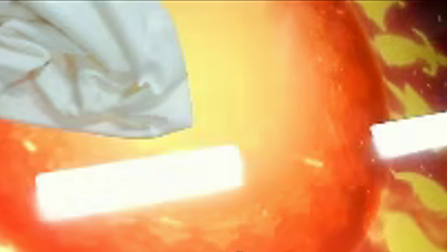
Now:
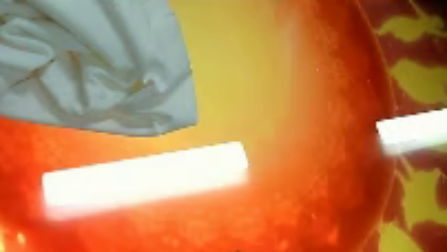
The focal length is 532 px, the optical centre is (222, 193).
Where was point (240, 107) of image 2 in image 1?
[235, 109]
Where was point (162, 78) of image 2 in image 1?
[158, 80]
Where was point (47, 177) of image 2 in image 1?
[42, 180]
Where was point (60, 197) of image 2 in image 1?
[56, 200]
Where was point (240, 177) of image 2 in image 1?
[237, 181]
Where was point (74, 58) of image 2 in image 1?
[69, 60]
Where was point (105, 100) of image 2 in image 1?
[100, 102]
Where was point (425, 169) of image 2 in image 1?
[418, 172]
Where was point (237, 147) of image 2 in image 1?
[234, 150]
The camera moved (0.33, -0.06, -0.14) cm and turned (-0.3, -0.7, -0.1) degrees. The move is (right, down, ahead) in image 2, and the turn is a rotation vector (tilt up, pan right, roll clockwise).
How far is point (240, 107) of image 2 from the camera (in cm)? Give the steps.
Same point in image 1: (235, 109)
Lens distortion: small
With the camera's turn undone = (235, 109) rotated by (0.3, 0.7, 0.1) degrees = (242, 106)
Shift in x = 242 - 240 = 2 px, too small to triangulate
Depth ≈ 69.7 cm
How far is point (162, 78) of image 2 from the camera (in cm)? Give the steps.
Same point in image 1: (158, 80)
Lens distortion: small
With the camera's turn undone = (158, 80) rotated by (0.3, 0.7, 0.1) degrees = (165, 77)
Shift in x = 165 - 162 = 3 px, too small to triangulate
Depth ≈ 60.1 cm
